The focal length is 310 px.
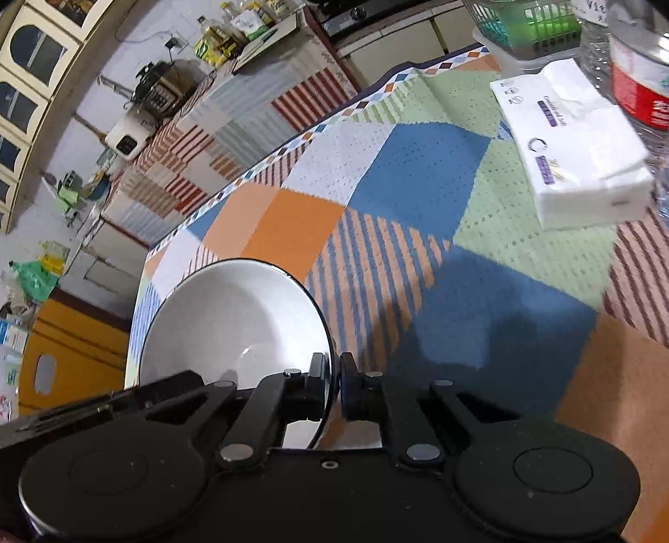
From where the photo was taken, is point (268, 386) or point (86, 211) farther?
point (86, 211)

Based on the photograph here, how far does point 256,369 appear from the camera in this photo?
173 mm

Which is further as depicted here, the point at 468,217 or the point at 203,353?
the point at 468,217

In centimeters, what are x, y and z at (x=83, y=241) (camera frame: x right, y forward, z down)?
(-150.8, 148.3, -21.0)

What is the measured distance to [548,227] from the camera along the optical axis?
19.0cm

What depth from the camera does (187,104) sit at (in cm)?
112.0

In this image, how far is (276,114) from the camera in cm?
107.4

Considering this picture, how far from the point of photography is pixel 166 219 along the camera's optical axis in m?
1.427

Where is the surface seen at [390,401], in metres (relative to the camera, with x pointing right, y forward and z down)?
(0.015, 0.078, 0.034)

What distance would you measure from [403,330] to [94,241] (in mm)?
1904

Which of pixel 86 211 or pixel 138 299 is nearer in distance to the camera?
pixel 138 299

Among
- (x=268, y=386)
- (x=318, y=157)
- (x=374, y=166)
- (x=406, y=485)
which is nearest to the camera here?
(x=406, y=485)

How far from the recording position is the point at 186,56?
3.692ft

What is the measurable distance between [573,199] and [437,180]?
0.133 metres

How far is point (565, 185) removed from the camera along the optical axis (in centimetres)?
15.1

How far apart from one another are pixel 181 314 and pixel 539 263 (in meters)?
0.234

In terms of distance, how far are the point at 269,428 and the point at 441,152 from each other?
28.7cm

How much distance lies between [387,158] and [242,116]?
37.67 inches

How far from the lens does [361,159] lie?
33.9 cm

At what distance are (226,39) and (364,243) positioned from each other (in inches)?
51.48

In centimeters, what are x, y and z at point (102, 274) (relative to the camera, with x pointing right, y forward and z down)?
(-156.6, 174.8, -0.6)

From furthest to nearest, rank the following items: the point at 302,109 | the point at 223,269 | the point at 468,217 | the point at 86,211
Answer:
the point at 86,211, the point at 302,109, the point at 468,217, the point at 223,269

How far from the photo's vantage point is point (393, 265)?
0.258 m
